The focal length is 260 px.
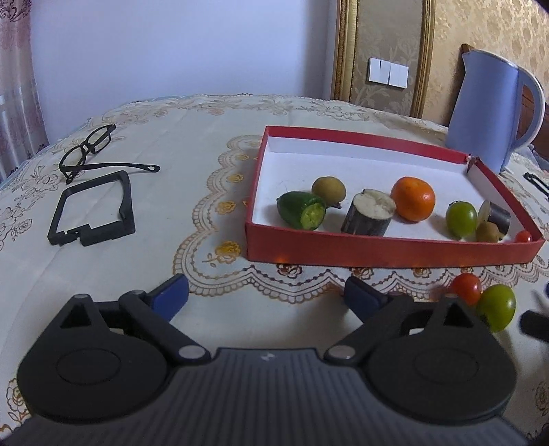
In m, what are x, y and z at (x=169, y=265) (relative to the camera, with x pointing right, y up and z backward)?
(-0.069, -0.034, -0.168)

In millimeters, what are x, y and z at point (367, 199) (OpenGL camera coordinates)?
(75, 13, -182)

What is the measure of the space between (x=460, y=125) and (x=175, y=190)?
500 millimetres

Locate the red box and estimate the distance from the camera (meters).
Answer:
(377, 252), 0.156 meters

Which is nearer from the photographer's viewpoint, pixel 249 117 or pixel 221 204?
pixel 221 204

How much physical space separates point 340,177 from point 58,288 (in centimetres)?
28.2

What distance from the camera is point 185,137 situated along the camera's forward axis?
14.01 inches

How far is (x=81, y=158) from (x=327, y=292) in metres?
0.337

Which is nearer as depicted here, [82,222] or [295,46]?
[82,222]

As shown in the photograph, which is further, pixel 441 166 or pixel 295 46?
pixel 295 46

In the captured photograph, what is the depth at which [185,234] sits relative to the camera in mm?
194

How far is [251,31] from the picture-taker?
27.78 inches

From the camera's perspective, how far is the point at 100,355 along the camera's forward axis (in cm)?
5.0

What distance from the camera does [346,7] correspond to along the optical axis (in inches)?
23.19

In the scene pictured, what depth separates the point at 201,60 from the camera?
2.448 ft

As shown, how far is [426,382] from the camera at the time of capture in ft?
0.137

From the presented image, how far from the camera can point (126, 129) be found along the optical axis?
1.320ft

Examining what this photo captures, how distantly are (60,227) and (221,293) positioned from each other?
18.1 cm
